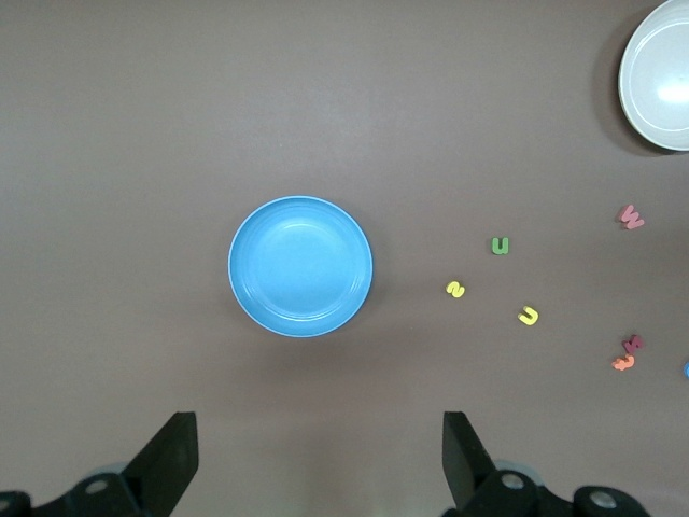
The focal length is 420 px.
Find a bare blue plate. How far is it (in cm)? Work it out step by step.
Pixel: (299, 266)
Opposite edges: (228, 267), (373, 267)
Apparent size = 373 − 228 = 145 px
Physical size ≈ 19.9 cm
Depth = focal length × physical size ÷ apparent size = 420 × 19.9 ÷ 145 = 57.6 cm
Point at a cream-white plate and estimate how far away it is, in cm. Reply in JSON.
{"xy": [659, 75], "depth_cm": 56.0}
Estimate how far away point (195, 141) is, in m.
0.567
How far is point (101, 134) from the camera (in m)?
0.563
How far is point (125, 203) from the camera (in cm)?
57.9
